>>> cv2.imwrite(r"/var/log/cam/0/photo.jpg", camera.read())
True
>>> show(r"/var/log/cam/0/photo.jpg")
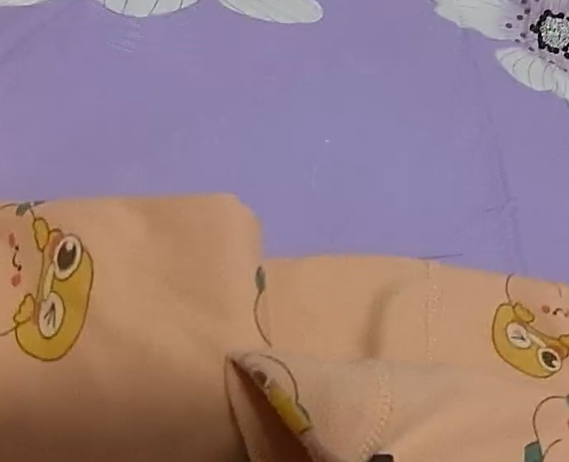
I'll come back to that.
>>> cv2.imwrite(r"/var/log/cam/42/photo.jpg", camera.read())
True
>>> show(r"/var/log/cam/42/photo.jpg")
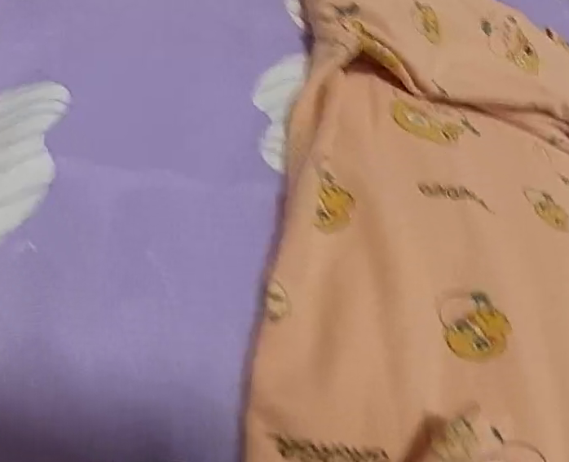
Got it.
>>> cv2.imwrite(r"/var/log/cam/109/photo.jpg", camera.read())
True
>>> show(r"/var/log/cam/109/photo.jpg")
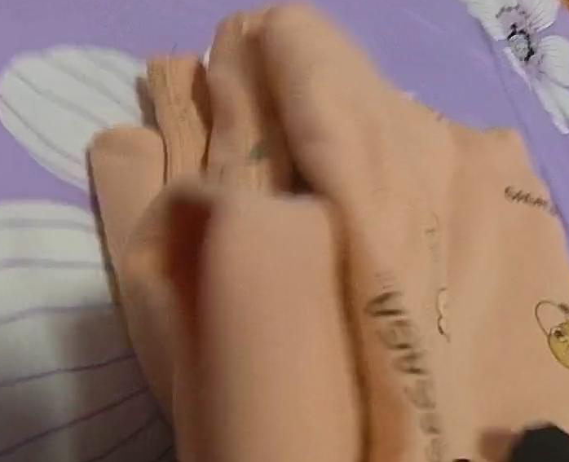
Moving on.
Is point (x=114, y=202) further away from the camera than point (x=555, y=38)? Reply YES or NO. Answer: NO
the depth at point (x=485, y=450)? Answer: 11.7 centimetres
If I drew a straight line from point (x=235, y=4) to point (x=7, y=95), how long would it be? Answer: 12.3 centimetres
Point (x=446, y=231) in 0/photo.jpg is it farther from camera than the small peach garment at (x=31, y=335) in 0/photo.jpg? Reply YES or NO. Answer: YES
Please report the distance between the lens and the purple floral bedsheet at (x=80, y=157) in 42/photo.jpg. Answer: 14.7 centimetres
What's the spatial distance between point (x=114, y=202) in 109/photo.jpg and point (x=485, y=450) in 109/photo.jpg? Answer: 11.8 centimetres
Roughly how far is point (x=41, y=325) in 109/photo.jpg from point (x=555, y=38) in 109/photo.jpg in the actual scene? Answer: 65.9 centimetres
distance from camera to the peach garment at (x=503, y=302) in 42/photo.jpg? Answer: 16.4 centimetres
